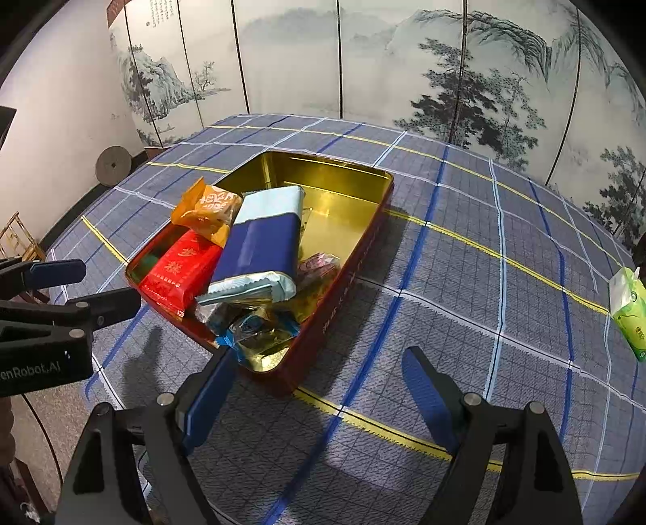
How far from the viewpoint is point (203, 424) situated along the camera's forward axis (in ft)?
0.220

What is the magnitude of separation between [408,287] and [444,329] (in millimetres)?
50

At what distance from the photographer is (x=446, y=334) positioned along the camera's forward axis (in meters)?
0.180

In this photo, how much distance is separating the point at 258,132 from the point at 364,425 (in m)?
0.591

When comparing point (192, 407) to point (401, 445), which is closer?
point (192, 407)

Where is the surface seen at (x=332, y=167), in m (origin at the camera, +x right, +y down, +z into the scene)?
(0.017, -0.132, 0.271)

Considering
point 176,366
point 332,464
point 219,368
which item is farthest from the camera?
point 176,366

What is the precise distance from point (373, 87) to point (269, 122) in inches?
21.82

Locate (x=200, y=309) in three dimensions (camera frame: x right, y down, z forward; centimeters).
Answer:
(-8.8, 2.3, 17.1)

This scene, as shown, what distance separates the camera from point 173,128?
1.336 m

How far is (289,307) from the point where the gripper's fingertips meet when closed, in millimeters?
56

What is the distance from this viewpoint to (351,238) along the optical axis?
25.1 centimetres

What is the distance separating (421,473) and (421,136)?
58.7 centimetres

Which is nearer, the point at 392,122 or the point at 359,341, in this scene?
the point at 359,341

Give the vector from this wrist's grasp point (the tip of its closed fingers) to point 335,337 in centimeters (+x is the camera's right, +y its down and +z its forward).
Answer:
(1.2, 0.8, 5.6)

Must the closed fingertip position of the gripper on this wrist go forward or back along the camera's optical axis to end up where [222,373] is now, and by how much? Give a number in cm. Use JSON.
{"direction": "back", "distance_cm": 4.0}

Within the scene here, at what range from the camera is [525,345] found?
0.536 feet

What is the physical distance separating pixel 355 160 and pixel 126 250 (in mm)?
374

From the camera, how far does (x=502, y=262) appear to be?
22.5cm

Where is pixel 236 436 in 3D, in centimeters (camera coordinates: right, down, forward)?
(-5.6, 10.7, 13.9)

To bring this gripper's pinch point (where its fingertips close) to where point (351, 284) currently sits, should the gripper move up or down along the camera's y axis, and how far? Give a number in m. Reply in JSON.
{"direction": "up", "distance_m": 0.032}

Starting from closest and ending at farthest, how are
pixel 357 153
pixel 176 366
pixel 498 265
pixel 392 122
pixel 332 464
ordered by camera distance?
pixel 332 464 → pixel 176 366 → pixel 498 265 → pixel 357 153 → pixel 392 122

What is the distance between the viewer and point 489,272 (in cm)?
21.8

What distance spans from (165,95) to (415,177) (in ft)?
5.934

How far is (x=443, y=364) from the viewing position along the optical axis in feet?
0.541

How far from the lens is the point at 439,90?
633 millimetres
